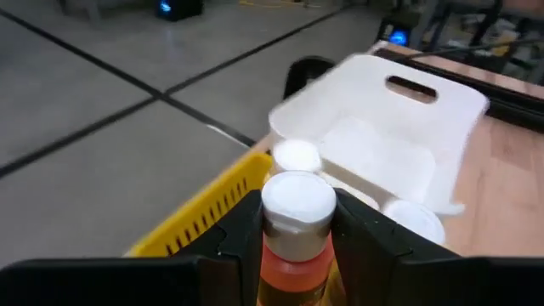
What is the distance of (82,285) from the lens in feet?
0.115

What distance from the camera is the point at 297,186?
0.318 feet

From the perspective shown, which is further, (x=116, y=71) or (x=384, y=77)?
(x=116, y=71)

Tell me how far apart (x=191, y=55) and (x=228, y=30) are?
76.6 cm

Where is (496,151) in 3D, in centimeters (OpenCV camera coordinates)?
(27.3, -0.5, 33.3)

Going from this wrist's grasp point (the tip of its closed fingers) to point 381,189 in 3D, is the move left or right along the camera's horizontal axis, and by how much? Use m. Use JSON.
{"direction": "right", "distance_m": 0.054}

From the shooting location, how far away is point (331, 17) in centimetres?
364.9

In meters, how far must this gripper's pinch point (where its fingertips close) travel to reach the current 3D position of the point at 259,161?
0.102

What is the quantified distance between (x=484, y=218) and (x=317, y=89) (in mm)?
198

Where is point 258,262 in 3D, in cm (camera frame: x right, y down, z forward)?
(-0.5, 3.4, 8.7)

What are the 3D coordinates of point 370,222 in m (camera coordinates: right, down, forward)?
(0.027, 0.018, 0.076)

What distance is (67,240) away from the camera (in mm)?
1093

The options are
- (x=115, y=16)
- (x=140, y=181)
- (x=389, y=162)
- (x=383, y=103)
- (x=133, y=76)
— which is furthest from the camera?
(x=115, y=16)

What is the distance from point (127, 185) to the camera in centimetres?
131.6

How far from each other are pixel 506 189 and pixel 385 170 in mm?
128

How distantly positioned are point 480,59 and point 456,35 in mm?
435

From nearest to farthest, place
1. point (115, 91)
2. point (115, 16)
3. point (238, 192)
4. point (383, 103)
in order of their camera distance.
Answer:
point (238, 192)
point (383, 103)
point (115, 91)
point (115, 16)

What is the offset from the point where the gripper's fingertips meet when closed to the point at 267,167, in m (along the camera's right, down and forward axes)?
(-0.015, -0.010, 0.099)

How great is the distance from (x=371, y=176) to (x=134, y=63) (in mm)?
2446

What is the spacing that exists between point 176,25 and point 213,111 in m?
1.719

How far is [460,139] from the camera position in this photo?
256 millimetres

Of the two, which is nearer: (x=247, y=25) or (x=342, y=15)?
(x=247, y=25)

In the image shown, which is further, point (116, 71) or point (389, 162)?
point (116, 71)

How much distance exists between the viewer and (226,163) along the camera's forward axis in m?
1.476

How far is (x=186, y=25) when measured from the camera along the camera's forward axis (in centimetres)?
298.3

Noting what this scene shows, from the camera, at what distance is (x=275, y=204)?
9.1 cm

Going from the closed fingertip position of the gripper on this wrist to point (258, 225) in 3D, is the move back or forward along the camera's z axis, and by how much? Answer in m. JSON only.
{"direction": "back", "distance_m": 0.028}
